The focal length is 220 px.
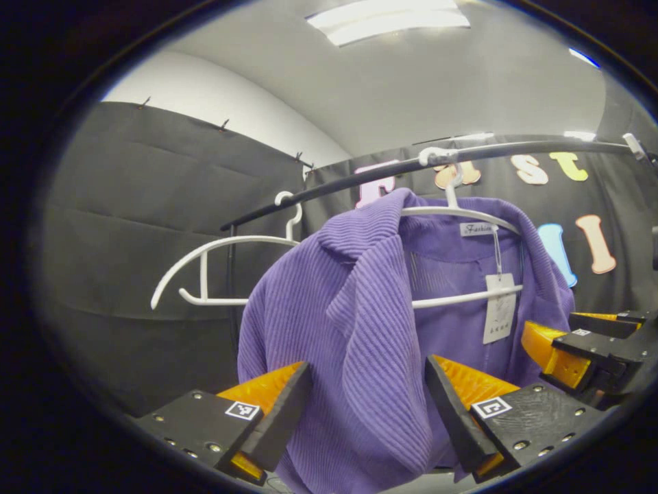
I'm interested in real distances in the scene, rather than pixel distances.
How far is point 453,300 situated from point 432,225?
90 mm

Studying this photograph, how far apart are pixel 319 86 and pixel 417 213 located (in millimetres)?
2332

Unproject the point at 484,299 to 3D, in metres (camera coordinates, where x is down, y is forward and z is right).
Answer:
(0.066, 0.189, 0.167)

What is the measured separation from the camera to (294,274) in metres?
0.163

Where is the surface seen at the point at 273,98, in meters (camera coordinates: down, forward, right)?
(-1.666, 1.663, -0.626)

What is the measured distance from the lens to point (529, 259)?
6.92 inches

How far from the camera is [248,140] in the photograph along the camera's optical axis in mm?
1153

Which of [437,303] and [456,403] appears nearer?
[456,403]

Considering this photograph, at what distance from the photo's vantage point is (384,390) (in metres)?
0.077

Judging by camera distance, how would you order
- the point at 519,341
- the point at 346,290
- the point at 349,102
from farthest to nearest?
the point at 349,102
the point at 519,341
the point at 346,290

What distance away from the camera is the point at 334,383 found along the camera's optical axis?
0.123 meters

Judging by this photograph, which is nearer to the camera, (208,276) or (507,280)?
(507,280)

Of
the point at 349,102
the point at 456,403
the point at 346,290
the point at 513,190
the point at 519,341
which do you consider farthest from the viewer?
the point at 349,102

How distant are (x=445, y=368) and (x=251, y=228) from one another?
3.486ft

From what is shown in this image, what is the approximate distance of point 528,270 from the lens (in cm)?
17.5

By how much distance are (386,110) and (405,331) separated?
2.653m

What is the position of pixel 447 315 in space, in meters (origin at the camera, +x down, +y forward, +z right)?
(0.081, 0.190, 0.119)

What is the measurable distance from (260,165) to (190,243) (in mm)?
673

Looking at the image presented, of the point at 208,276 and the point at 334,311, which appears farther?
the point at 208,276

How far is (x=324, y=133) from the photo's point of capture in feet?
7.602

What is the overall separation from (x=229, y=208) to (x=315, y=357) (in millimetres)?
1019

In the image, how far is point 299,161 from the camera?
1.431 m

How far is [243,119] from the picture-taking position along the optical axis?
4.393 ft
